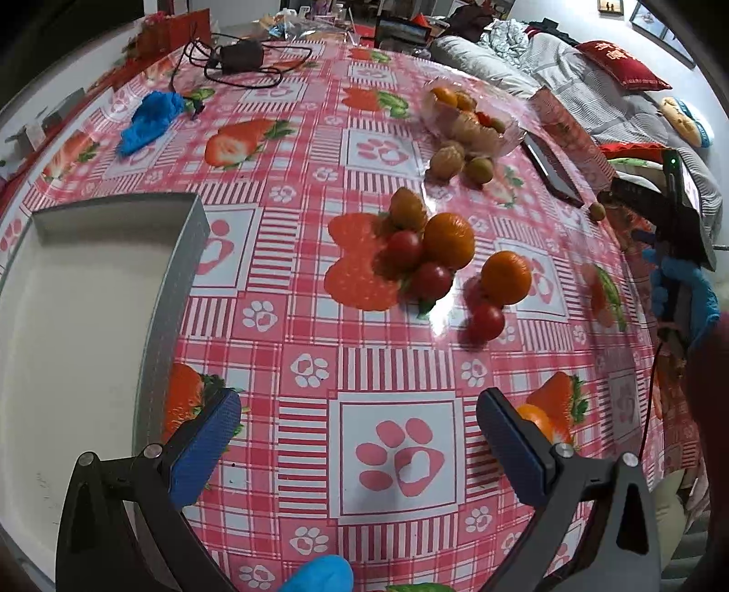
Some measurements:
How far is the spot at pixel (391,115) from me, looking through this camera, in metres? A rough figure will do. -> 0.26 m
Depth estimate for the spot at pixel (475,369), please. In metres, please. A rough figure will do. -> 0.16 m
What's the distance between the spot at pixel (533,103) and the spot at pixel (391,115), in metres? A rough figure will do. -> 0.46 m
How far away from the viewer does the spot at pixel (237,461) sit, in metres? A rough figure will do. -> 0.12 m
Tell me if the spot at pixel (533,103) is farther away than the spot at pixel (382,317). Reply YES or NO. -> YES
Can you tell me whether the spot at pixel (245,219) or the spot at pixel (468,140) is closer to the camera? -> the spot at pixel (245,219)
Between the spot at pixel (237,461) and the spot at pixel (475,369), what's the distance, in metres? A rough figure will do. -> 0.14 m
